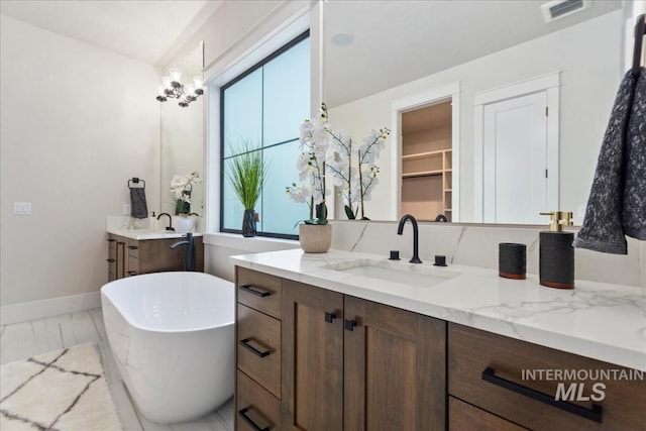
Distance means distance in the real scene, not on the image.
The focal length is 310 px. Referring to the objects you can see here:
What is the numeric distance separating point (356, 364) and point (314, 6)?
1.98 metres

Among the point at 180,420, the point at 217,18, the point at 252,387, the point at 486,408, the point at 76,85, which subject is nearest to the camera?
the point at 486,408

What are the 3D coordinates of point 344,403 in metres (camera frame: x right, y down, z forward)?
(0.06, 0.54, 0.89)

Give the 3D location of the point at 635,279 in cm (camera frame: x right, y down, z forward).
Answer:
(87, 18, 86)

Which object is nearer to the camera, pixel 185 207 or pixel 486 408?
pixel 486 408

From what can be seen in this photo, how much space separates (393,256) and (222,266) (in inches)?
76.6

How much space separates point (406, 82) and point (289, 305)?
112 centimetres

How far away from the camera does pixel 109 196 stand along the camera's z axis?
11.9 feet

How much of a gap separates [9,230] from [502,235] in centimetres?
423

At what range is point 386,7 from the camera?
1524mm

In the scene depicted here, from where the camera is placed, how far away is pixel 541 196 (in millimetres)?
1039

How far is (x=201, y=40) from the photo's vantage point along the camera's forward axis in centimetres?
316

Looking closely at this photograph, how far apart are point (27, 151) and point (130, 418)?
302 cm

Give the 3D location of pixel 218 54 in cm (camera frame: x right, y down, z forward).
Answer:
(-97, -150, 285)

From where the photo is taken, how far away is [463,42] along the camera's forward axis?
127 cm

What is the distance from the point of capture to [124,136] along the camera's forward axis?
3.72 m

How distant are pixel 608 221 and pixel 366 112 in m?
1.14

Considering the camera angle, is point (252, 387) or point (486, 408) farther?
point (252, 387)

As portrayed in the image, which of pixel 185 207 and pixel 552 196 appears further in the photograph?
pixel 185 207

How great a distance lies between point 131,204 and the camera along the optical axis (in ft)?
12.3

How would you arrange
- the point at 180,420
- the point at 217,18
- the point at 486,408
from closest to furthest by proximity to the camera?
1. the point at 486,408
2. the point at 180,420
3. the point at 217,18

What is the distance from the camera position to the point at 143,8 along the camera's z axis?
9.42 ft

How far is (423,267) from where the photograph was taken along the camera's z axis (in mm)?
1166
